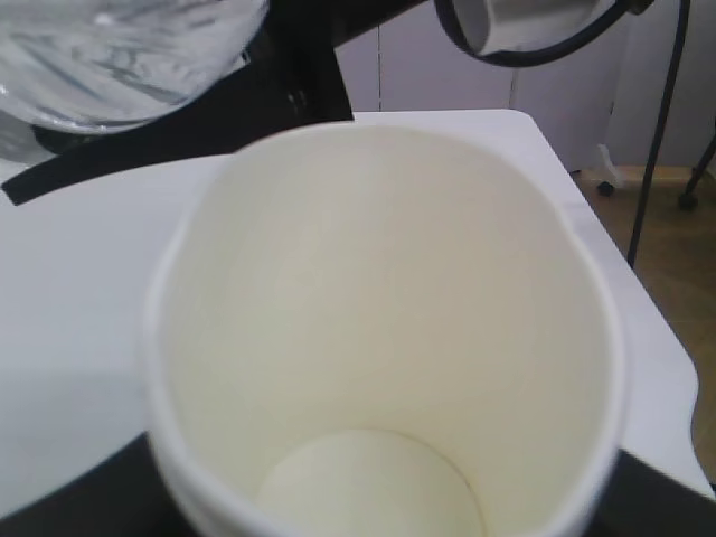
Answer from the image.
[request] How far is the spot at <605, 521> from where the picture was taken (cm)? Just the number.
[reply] 6.2
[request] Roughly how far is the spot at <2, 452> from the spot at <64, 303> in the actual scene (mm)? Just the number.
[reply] 107
